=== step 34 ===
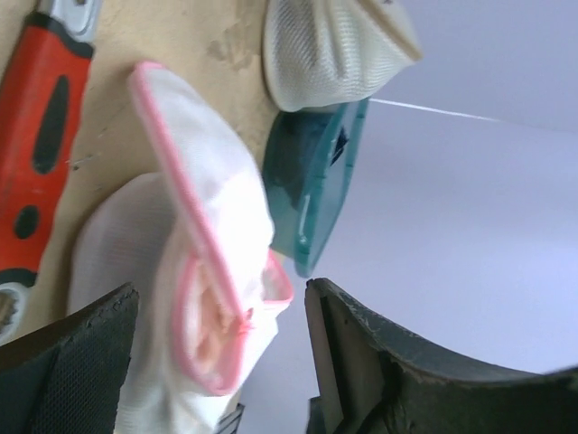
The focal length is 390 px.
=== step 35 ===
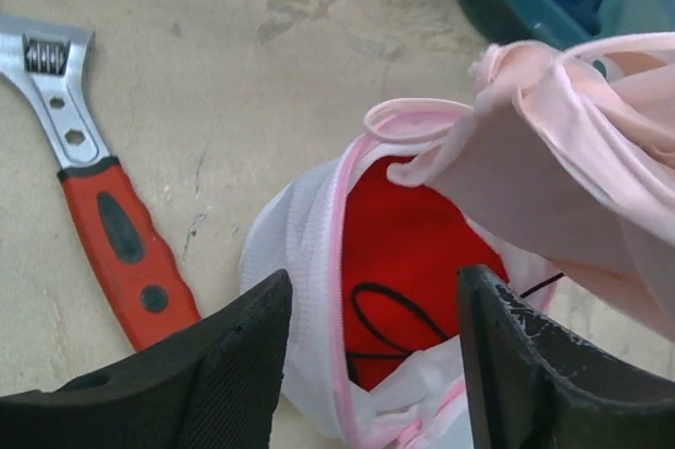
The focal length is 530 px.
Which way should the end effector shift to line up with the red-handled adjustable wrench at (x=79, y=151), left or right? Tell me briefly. Left, judging by the image.
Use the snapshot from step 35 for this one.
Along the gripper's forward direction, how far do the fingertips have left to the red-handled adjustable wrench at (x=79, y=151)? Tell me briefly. 0.11 meters.
